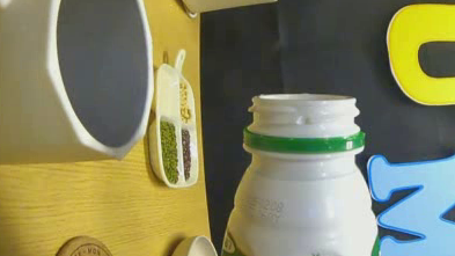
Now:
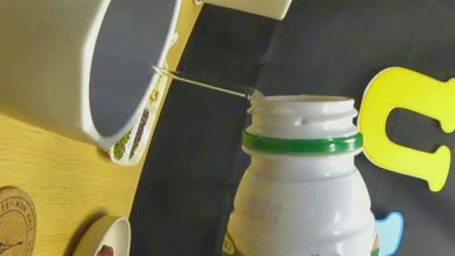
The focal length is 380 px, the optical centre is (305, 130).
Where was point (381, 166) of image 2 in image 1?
[428, 103]
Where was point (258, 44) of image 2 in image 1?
[268, 33]
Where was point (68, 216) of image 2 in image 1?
[147, 249]
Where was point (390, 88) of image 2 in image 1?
[410, 27]
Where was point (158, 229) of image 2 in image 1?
hidden
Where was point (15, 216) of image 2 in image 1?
out of view
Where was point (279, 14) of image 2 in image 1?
out of view
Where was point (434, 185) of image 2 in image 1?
out of view
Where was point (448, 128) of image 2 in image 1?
out of view
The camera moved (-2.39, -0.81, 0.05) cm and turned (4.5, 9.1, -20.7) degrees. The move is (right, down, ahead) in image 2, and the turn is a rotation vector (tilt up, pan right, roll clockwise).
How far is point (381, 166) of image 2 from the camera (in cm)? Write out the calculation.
Same point in image 1: (428, 103)
Lens distortion: too large to triangulate
Depth by eye ≈ 86.8 cm
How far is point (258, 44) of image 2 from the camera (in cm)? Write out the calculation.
Same point in image 1: (268, 33)
Lens distortion: too large to triangulate
Depth by eye ≈ 82.6 cm
